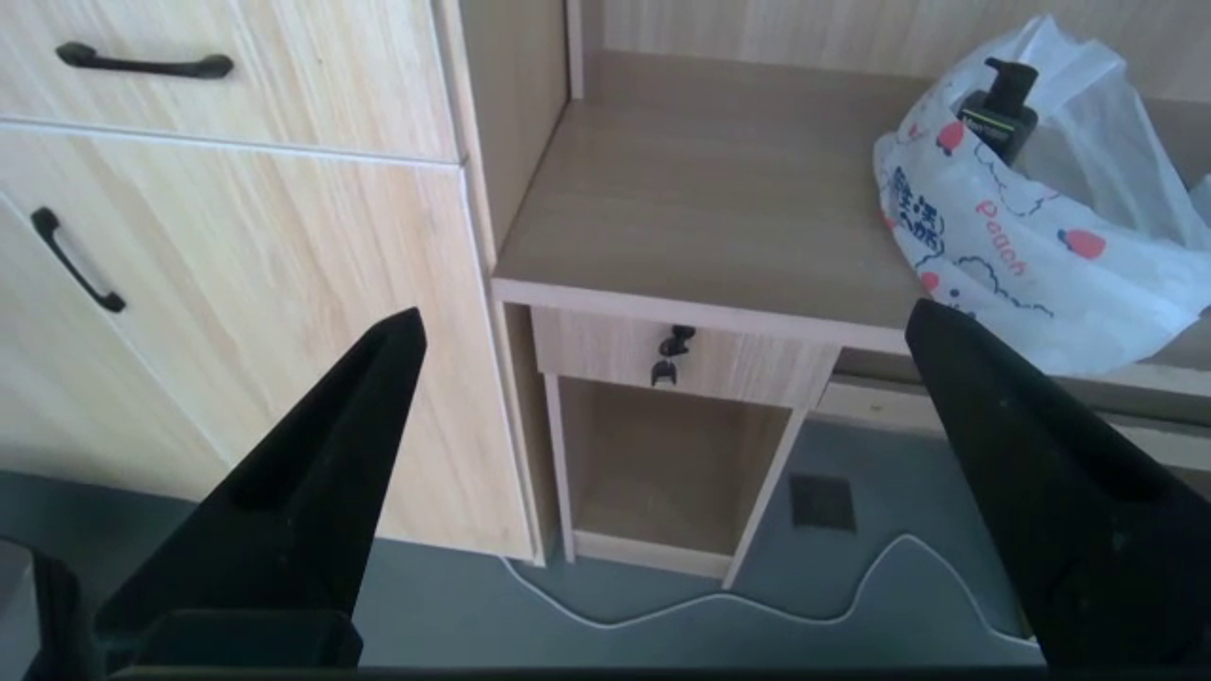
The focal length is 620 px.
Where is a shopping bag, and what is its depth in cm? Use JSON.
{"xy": [1051, 199], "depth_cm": 43.4}
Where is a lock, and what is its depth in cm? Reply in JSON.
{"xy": [666, 354], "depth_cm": 55.0}
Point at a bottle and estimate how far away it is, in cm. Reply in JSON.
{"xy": [1000, 110], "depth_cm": 53.5}
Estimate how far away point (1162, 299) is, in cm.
41.7
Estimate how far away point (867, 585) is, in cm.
102.1
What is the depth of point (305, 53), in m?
0.40
